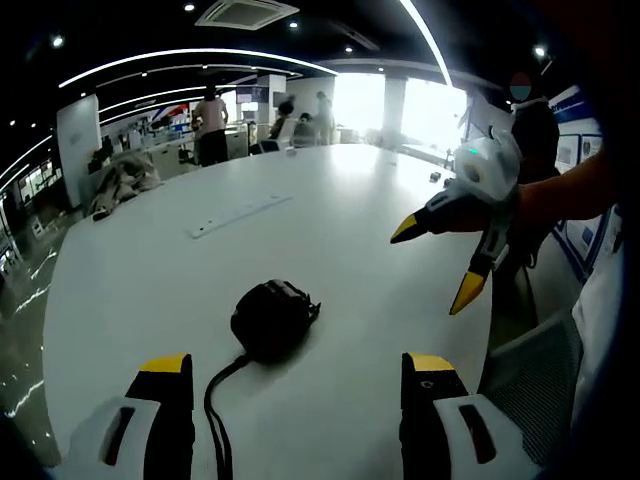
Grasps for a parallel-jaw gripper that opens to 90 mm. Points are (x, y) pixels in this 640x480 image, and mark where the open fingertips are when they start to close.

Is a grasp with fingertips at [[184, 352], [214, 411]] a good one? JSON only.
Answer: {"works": false, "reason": "slips"}

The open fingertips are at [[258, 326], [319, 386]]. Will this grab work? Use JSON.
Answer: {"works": false, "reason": "finger_hits_object"}

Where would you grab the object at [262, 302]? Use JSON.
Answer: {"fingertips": [[238, 297], [286, 352]]}

